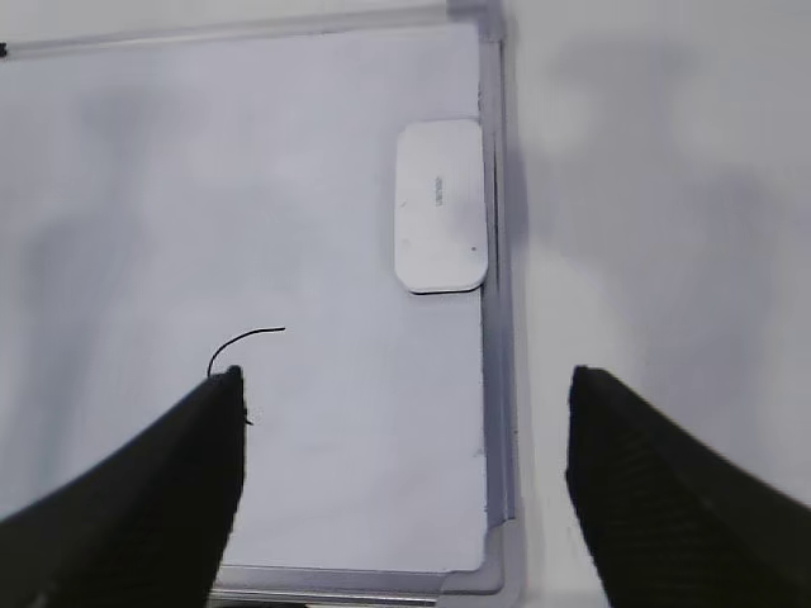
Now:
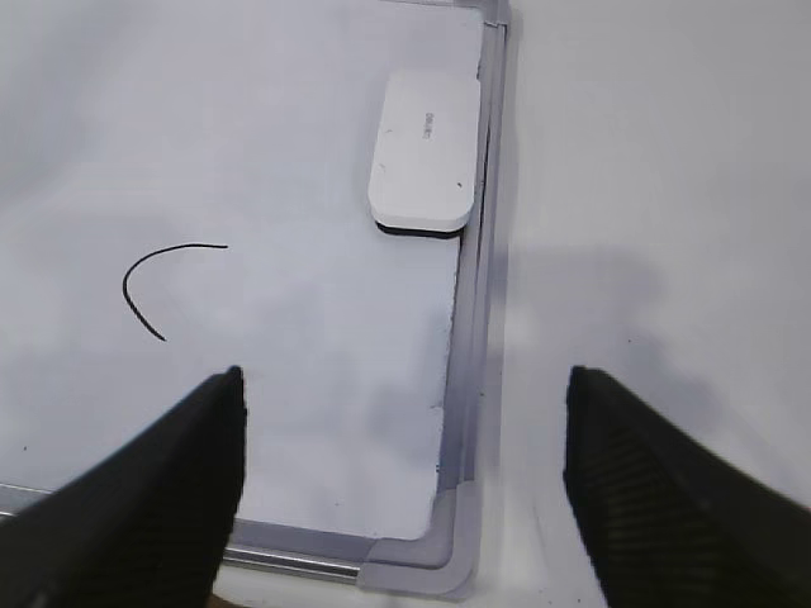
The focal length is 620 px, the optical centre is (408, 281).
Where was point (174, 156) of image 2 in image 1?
[222, 244]
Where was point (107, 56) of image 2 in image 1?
[142, 147]
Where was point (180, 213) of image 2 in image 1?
[239, 301]
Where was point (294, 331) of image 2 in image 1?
[353, 399]
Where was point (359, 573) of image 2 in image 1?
[436, 603]
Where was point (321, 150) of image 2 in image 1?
[346, 216]
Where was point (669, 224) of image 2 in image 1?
[673, 238]
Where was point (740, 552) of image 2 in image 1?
on the gripper
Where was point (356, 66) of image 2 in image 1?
[364, 117]
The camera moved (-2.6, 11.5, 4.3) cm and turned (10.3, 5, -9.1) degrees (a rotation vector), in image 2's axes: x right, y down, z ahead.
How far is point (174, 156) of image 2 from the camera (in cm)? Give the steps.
Same point in image 1: (222, 244)
Lens distortion: small
Corrected for the turn = (222, 244) rotated by (-10.3, -5, 9.1) degrees = (161, 322)
Shift in y = 322 - 156 = 166 px
Pixels from centre = 322 - 281 = 41 px
Depth = (focal length * move down - pixels from centre * move ahead) / shift = (620 * 11.5 - 41 * 4.3) / 166 = (7130 - 176.3) / 166 = 6953.7 / 166 = 41.9 cm
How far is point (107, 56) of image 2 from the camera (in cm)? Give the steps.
Same point in image 1: (142, 147)
Lens distortion: small
Corrected for the turn = (142, 147) rotated by (-10.3, -5, 9.1) degrees = (101, 212)
Shift in y = 212 - 56 = 156 px
Pixels from centre = 212 - 281 = -69 px
Depth = (focal length * move down - pixels from centre * move ahead) / shift = (620 * 11.5 - (-69) * 4.3) / 156 = (7130 - (-296.7)) / 156 = 7426.7 / 156 = 47.6 cm
